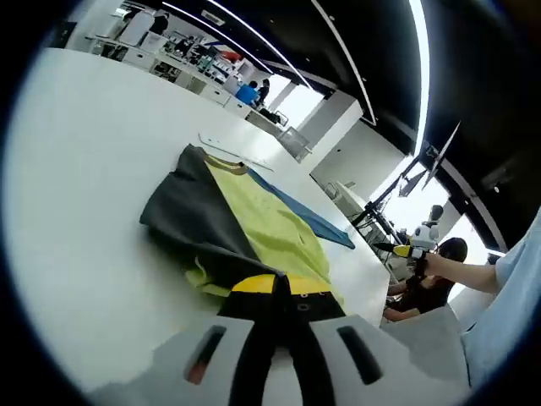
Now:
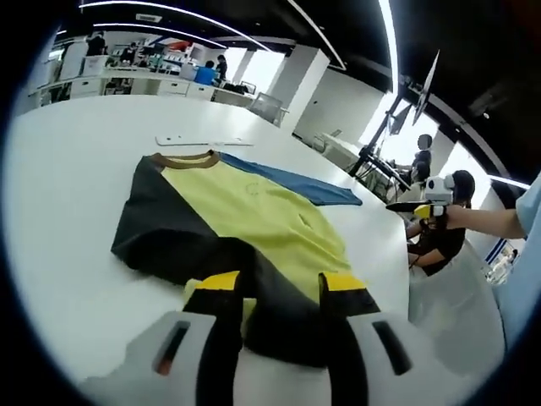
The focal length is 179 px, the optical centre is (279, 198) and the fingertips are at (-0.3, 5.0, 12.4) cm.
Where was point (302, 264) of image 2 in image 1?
[292, 267]
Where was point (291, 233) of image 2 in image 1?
[288, 242]
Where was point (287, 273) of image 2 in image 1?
[279, 269]
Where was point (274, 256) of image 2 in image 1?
[271, 255]
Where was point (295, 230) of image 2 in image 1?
[292, 241]
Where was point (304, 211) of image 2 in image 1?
[304, 233]
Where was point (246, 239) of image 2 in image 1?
[253, 236]
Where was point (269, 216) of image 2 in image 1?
[274, 226]
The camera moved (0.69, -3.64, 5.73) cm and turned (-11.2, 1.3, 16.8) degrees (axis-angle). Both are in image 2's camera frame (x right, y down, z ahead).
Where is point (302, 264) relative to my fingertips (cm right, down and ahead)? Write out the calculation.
Same point in image 1: (292, 267)
Lens distortion: small
With the camera's turn undone = (292, 267) rotated by (11.2, -1.3, -16.8) degrees = (301, 224)
Shift in y = 224 − 264 = -40 px
Pixels from centre = 224 − 198 = 26 px
Depth = (focal length × move down − pixels from centre × move ahead) ÷ shift = (179 × (-3.64) − 26 × 5.73) ÷ (-40) = (-651.56 − 148.98) ÷ (-40) = -800.54 ÷ (-40) = 20.0 cm
Right of the camera ≈ 2.7 cm
Down from the camera ≈ 7.8 cm
From the fingertips = (right, down, depth) − fingertips = (2.7, 7.8, 20.0) − (-0.3, 5.0, 12.4) = (3.0, 2.8, 7.6) cm
Would closing now pinch that exact spot? no
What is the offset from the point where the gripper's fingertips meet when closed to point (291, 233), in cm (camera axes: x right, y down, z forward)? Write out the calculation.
Same point in image 1: (288, 242)
Lens distortion: small
With the camera's turn undone = (288, 242) rotated by (11.2, -1.3, -16.8) degrees = (291, 203)
Shift in y = 203 − 233 = -30 px
Pixels from centre = 203 − 198 = 5 px
Depth = (focal length × move down − pixels from centre × move ahead) ÷ shift = (179 × (-3.64) − 5 × 5.73) ÷ (-30) = (-651.56 − 28.65) ÷ (-30) = -680.21 ÷ (-30) = 22.7 cm
Right of the camera ≈ 1.6 cm
Down from the camera ≈ 4.6 cm
From the fingertips = (right, down, depth) − fingertips = (1.6, 4.6, 22.7) − (-0.3, 5.0, 12.4) = (1.9, -0.4, 10.3) cm
Would closing now pinch that exact spot? no
